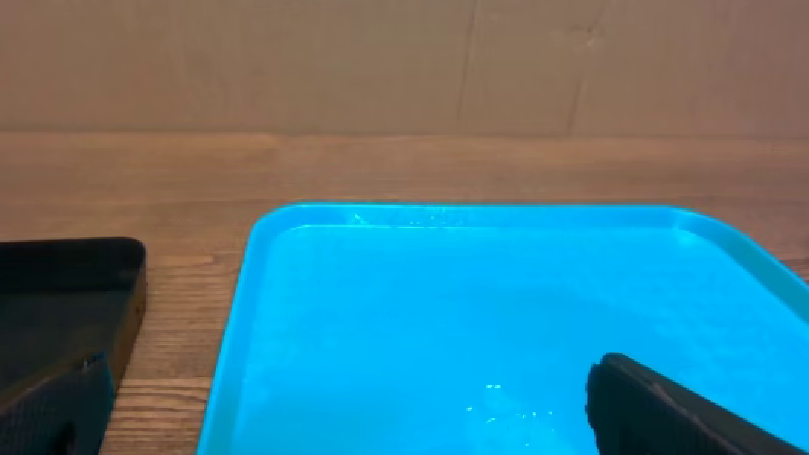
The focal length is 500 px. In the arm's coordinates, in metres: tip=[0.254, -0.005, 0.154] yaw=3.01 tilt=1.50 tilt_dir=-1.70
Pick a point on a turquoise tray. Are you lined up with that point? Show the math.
Turquoise tray: at (427, 320)
Where the gripper would land if lowered straight down: below the picture
Error right in the picture ~ 0.056 m
Error up in the picture ~ 0.183 m
Picture right, in the arm's axes = (cos(yaw), sin(yaw)) = (cos(3.01), sin(3.01)) = (-0.991, 0.131)
Picture up, in the arm's axes = (-sin(yaw), cos(yaw)) = (-0.131, -0.991)
Move = error right * picture right + error up * picture up = 0.056 * (-0.991, 0.131) + 0.183 * (-0.131, -0.991) = (-0.079, -0.174) m
New position = tip + move = (0.254, -0.005) + (-0.079, -0.174) = (0.175, -0.179) m
Length of the move = sqrt((-0.079)**2 + (-0.174)**2) = 0.191 m
Lined up (within 0.02 m)? 0.191 >= 0.02, so no
